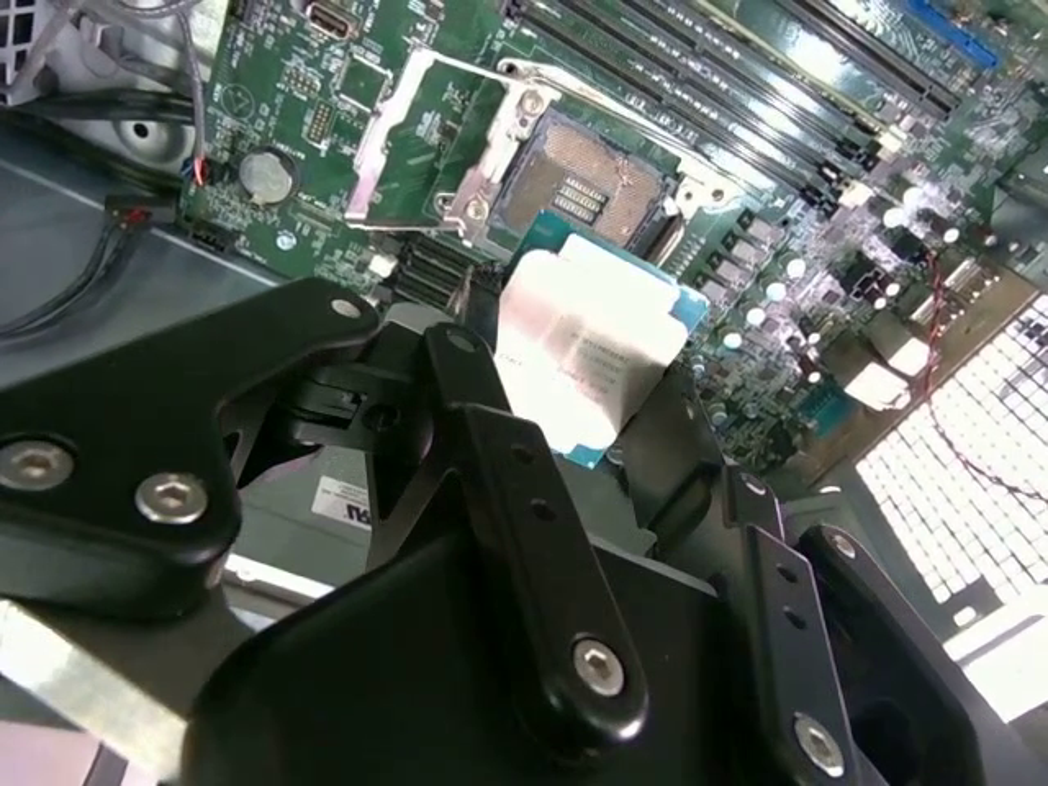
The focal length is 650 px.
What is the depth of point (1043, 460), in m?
0.217
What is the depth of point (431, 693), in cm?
6.1
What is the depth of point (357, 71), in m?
0.234
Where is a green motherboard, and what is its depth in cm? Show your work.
Pixel: (783, 151)
Edges: (192, 234), (991, 234)
Size in pixels = 991 - 192 = 799 px
Real size ≈ 32.8 cm
Distance from the camera = focal length * real size / size in pixels = 650 * 32.8 / 799 = 26.7 cm
